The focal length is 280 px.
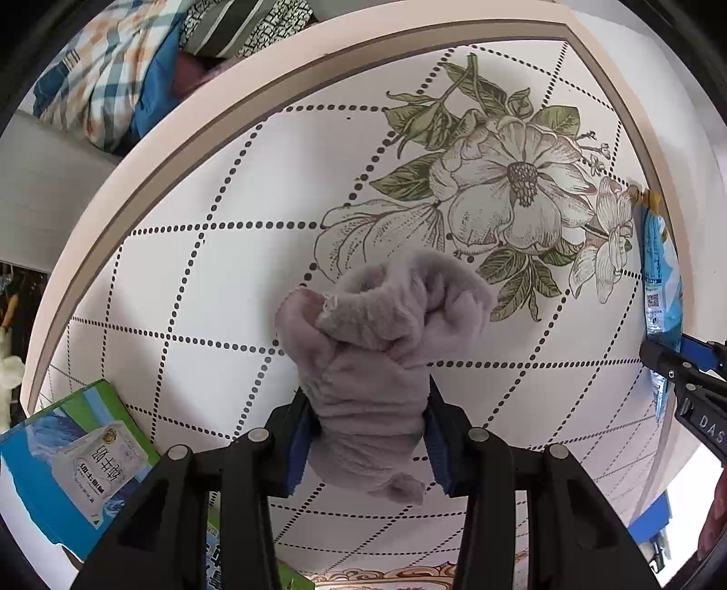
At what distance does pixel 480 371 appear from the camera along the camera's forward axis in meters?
0.115

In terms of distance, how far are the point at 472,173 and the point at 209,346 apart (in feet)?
0.460

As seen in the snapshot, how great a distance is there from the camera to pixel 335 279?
109mm

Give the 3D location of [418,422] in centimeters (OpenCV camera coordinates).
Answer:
(1.8, 3.8, 8.5)

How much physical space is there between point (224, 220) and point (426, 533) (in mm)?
218

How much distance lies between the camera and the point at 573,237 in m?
0.102

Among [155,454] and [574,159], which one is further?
[155,454]

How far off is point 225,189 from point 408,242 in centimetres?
8.2

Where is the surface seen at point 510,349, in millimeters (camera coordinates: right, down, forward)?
(66, 19, 113)

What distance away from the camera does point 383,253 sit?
107 millimetres

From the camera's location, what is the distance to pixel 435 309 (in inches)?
3.21

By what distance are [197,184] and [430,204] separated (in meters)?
0.104

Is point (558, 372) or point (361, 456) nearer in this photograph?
point (361, 456)

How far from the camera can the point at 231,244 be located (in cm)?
10.7

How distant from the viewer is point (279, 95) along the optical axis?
0.093m

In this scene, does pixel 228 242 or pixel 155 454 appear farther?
pixel 155 454

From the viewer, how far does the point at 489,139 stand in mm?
95
